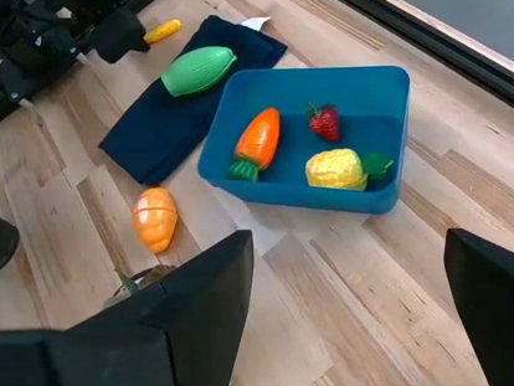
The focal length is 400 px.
With the bright blue rectangular plastic tub seen at (389, 102) held still, would the gripper need to move right to line up with it? Reply YES or NO.
YES
Would moving right or moving left take the gripper away from the orange carrot seen at (256, 143)?
Right
With the yellow lemon seen at (335, 169) as reference, answer right or left: where is the orange carrot seen at (256, 143) in the image?
Left
If the robot picked up the bright blue rectangular plastic tub seen at (389, 102) and carried it over to the yellow lemon seen at (335, 169), would it move up or down in the image?
Down
